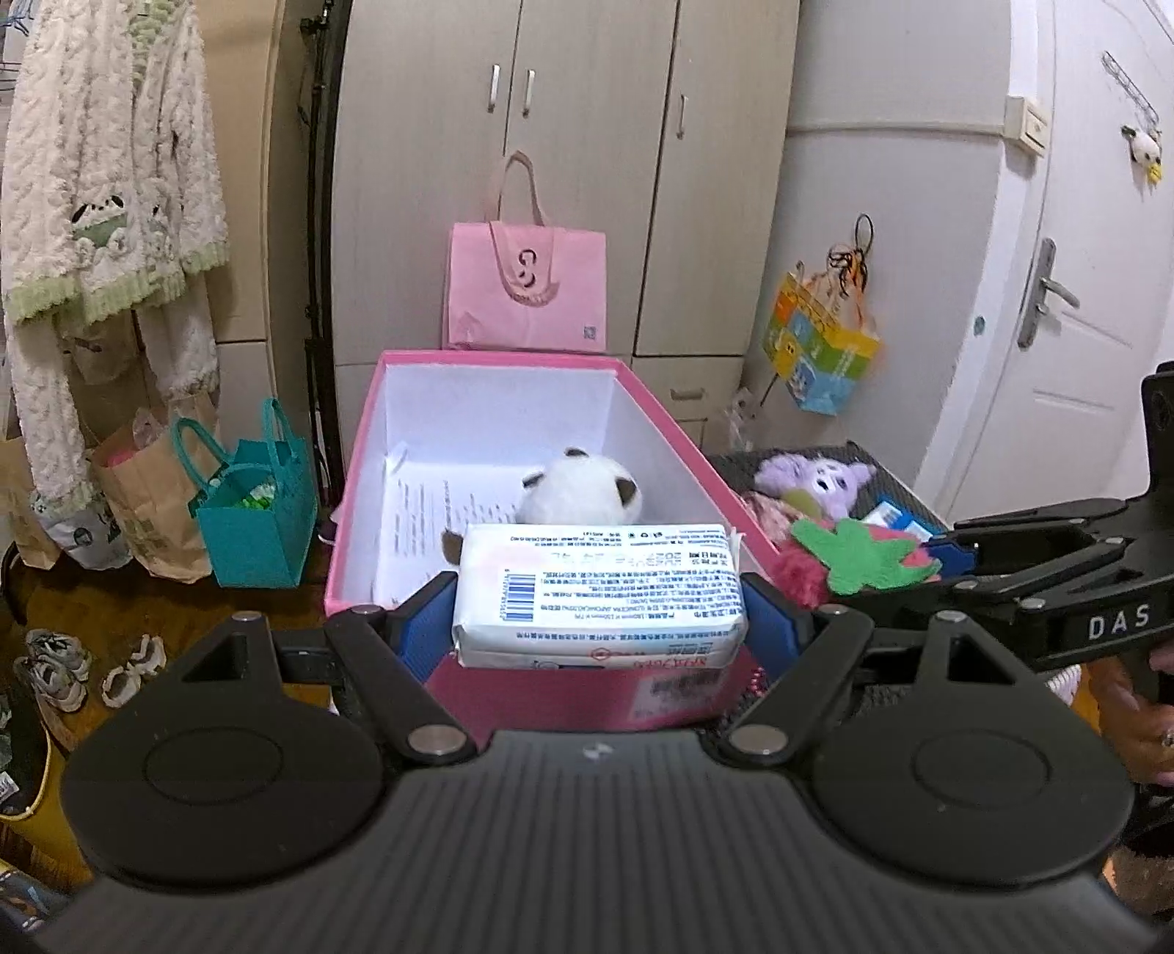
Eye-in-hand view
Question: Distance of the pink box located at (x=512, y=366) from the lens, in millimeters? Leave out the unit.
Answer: 445

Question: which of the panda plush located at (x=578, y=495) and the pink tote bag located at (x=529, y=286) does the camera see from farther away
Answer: pink tote bag

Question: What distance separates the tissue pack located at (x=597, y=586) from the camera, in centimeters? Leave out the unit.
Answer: 14.2

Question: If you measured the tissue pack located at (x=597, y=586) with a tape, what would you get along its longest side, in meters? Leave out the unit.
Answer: 0.076

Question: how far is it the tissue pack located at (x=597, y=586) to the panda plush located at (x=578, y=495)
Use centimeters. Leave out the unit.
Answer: 22.0

